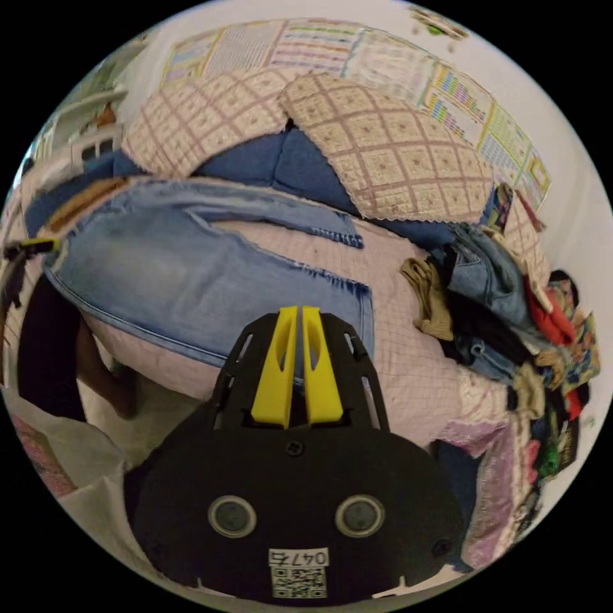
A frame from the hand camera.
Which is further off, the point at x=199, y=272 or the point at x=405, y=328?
point at x=405, y=328

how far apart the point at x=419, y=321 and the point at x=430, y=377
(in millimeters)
110

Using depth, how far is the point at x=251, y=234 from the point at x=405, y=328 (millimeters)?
356

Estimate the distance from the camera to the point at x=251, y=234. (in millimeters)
344

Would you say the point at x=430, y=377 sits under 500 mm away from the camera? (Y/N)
Y

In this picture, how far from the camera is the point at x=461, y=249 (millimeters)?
343

